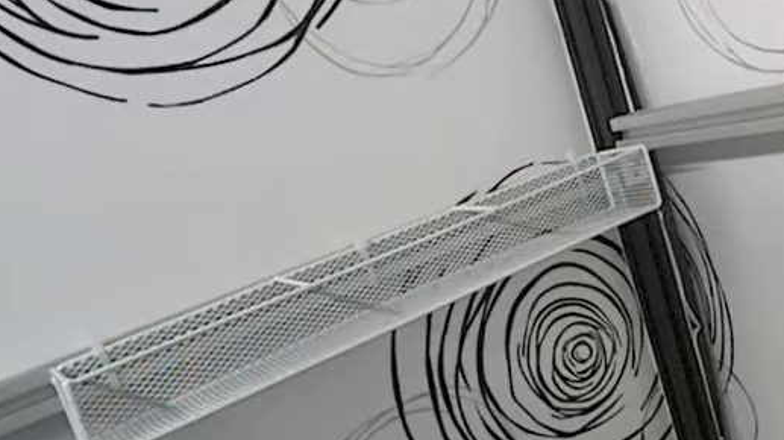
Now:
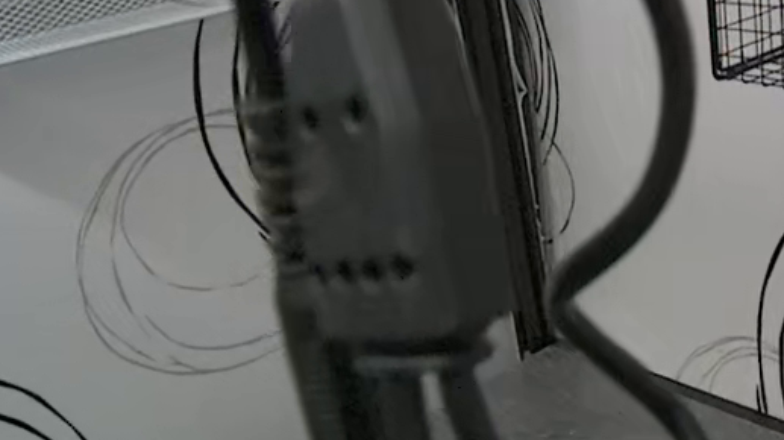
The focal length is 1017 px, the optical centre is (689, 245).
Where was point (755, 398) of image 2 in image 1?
out of view
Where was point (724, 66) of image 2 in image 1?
out of view
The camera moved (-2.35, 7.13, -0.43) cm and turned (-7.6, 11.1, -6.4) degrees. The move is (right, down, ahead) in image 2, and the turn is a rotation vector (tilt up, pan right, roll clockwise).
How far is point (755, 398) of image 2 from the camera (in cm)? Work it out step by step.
Same point in image 1: out of view, so can't triangulate
Depth ≈ 88.0 cm
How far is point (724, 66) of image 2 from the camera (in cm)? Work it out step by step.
Same point in image 1: out of view, so can't triangulate
Depth ≈ 54.2 cm
